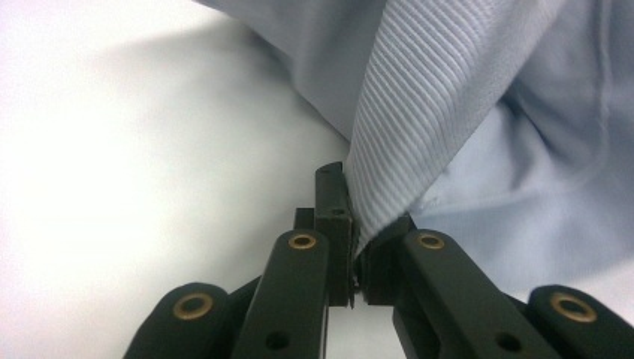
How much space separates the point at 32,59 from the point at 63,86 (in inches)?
1.57

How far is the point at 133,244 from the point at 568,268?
0.223 m

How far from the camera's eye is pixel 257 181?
18.8cm

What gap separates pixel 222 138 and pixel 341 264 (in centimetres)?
14.5

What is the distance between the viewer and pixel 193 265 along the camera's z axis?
0.157 metres

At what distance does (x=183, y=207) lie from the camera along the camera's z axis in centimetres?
17.4

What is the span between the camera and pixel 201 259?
15.9 cm

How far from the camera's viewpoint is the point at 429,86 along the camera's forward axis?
0.249 ft

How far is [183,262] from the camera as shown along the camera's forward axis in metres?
0.158

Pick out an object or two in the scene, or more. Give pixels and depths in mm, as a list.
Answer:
- ribbed hem [404,141]: 80 mm

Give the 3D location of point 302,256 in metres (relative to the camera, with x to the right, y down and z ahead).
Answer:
(-0.003, 0.016, 0.068)

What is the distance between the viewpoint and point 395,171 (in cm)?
8.2

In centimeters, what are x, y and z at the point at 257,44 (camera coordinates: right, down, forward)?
(-4.8, -10.9, 26.1)

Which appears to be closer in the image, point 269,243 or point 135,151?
point 269,243

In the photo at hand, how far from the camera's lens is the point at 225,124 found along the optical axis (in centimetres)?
21.0

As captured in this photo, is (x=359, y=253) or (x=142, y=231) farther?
(x=142, y=231)

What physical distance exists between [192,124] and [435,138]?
0.555 feet

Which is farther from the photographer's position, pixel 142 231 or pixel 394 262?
pixel 142 231
